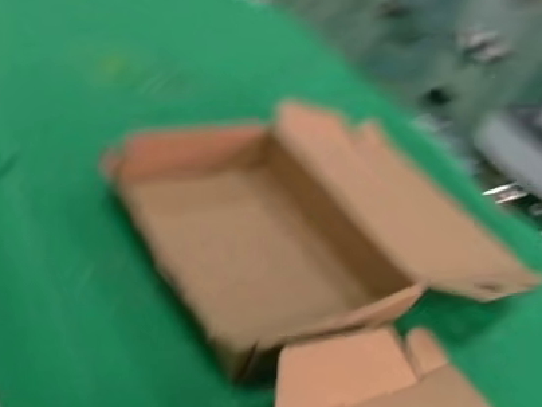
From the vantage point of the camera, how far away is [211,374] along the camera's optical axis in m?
0.388

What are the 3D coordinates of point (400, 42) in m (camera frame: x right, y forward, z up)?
(0.890, 3.819, 1.118)

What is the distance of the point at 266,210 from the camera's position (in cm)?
56.6

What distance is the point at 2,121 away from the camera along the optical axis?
0.541 m

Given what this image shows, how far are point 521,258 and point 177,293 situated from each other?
43.0cm

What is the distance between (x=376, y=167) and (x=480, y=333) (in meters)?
0.255

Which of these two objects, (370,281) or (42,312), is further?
(370,281)

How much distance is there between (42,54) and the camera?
2.215ft

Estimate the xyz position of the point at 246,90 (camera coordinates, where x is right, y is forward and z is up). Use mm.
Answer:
(-37, 766, 161)

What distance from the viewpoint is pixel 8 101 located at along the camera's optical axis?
0.573m

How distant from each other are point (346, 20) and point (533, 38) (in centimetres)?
193.0

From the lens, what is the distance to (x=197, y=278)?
1.498 ft

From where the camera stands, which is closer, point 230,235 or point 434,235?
point 230,235

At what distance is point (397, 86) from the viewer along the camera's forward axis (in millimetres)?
3224

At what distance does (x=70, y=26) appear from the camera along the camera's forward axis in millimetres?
759

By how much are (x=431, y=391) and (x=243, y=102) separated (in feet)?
1.491

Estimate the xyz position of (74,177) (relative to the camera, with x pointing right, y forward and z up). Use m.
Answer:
(-0.197, 0.511, 0.026)

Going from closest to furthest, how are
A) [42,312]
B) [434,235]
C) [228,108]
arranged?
[42,312], [434,235], [228,108]

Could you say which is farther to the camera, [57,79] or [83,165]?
[57,79]

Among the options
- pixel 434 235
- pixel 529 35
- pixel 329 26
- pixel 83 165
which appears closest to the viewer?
pixel 83 165

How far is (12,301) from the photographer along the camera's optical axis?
15.03 inches

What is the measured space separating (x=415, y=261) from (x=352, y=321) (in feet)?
0.405

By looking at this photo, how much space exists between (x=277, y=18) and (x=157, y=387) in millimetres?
831
